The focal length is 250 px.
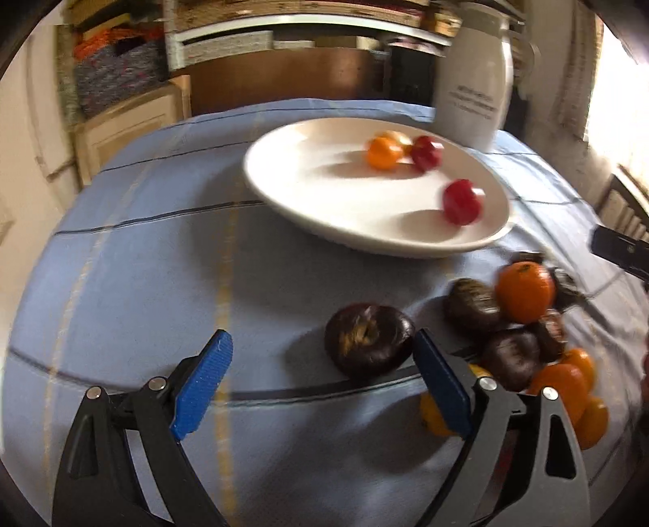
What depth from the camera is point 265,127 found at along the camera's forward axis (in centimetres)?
35.8

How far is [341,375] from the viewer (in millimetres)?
121

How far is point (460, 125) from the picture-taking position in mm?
329

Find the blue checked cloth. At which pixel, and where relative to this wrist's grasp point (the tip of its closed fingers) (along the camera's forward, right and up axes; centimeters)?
(134, 264), offset (3.4, -15.4, 3.7)

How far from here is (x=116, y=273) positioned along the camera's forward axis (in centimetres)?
15.7

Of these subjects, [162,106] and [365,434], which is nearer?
[365,434]

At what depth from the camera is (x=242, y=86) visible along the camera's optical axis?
0.807 m

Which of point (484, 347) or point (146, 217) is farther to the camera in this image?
point (146, 217)

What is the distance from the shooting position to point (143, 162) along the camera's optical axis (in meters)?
0.292

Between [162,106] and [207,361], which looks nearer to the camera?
[207,361]

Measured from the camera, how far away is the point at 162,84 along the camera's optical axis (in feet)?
2.237

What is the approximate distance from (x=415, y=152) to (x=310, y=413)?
254 millimetres

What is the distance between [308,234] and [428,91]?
119.0cm

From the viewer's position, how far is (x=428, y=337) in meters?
0.098

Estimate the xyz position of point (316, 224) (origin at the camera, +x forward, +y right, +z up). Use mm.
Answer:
(139, -3, 24)

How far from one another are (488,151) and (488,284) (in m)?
0.351

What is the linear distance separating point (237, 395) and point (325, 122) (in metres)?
0.305

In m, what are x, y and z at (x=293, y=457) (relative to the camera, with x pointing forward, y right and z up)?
(0.092, -0.013, -0.089)
